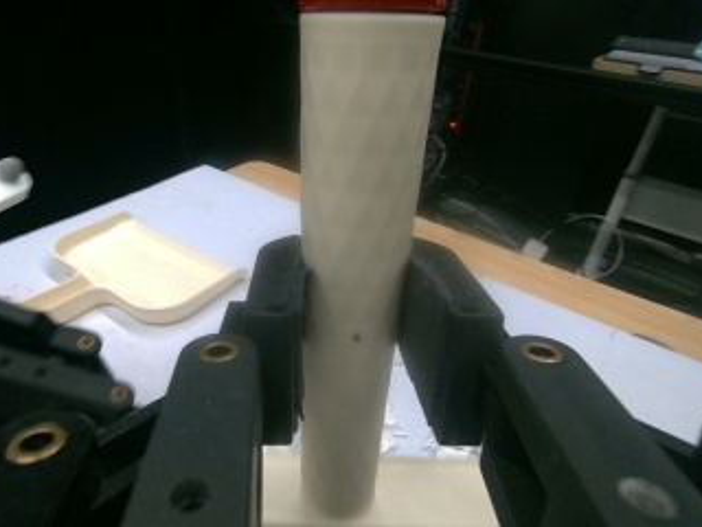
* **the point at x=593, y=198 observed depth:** 164.7cm
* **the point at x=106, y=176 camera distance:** 98.5cm
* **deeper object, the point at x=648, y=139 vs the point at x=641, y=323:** The point at x=648, y=139
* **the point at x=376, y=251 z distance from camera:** 8.7cm
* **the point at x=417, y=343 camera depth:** 9.0cm
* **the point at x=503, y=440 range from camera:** 7.5cm
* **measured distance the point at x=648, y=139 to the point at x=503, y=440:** 163.2cm
